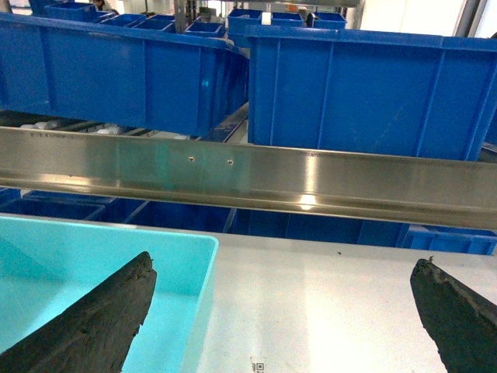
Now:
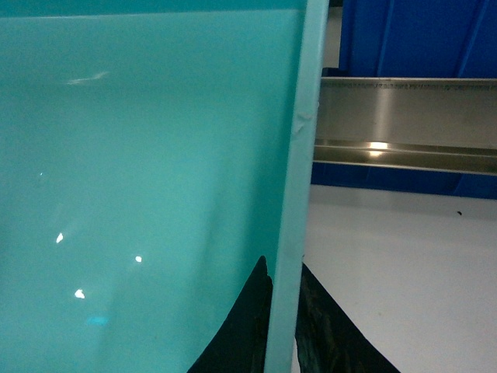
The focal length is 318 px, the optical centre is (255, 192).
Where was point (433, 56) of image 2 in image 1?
[307, 134]
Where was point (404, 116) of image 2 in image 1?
[293, 172]
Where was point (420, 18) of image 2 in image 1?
[296, 111]
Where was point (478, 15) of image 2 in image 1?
[327, 113]
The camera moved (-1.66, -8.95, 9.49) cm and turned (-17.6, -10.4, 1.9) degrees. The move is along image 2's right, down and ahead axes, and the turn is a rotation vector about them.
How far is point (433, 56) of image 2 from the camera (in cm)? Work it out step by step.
In image 1: (307, 134)
Lens distortion: small
Without the rotation = (307, 134) rotated by (17.6, 10.4, -1.9) degrees = (375, 14)
Shift in x = 375 − 433 = -58 px
Pixels from centre = 375 − 255 = 120 px
Depth = (focal length × move right − pixels from centre × move ahead) ÷ shift = (318 × (-1.66) − 120 × 9.49) ÷ (-58) = (-527.88 − 1138.8) ÷ (-58) = -1666.68 ÷ (-58) = 28.7 cm
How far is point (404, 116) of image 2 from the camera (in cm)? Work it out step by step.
In image 1: (293, 172)
Lens distortion: small
Without the rotation = (293, 172) rotated by (17.6, 10.4, -1.9) degrees = (357, 63)
Shift in y = 63 − 116 = -53 px
Pixels from centre = 63 − 192 = -129 px
Depth = (focal length × move down − pixels from centre × move ahead) ÷ shift = (318 × (-8.95) − (-129) × 9.49) ÷ (-53) = (-2846.1 − (-1224.21)) ÷ (-53) = -1621.89 ÷ (-53) = 30.6 cm
